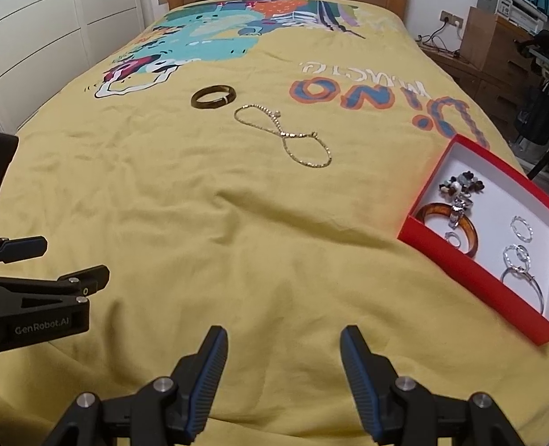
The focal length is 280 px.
Input: Give the depth of the spot at column 131, row 355 relative to the camera. (Unit: mm) No need to be exact.
Output: Roughly 177 millimetres.
Input: camera to the spot at column 109, row 374 distance pls
(Unit: mm) No need to be exact.
Output: Roughly 170 millimetres.
Input: Which sits in front relative to the camera, the spot at column 426, row 206 or the spot at column 107, row 367?
Output: The spot at column 107, row 367.
Input: In terms of distance from the camera, by what margin does the spot at column 492, row 180 exceed the spot at column 395, row 308? (Unit: mm) No need to be exact.
Output: Roughly 100 millimetres.
Input: Quick one: depth of the spot at column 201, row 199? (Unit: mm) No need to be exact.
Output: Roughly 272 millimetres.
